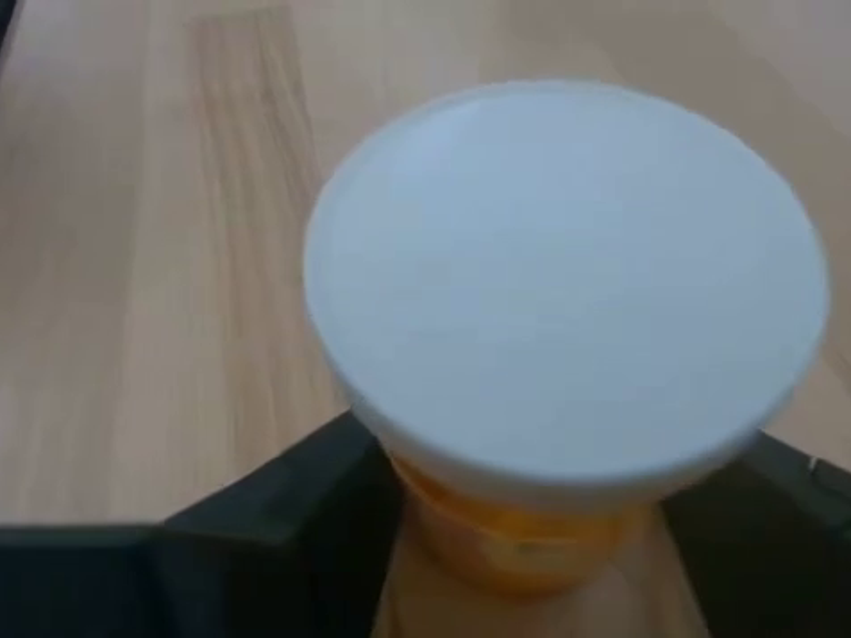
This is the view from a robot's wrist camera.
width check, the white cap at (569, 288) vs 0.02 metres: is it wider yes
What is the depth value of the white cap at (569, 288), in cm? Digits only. 5.3
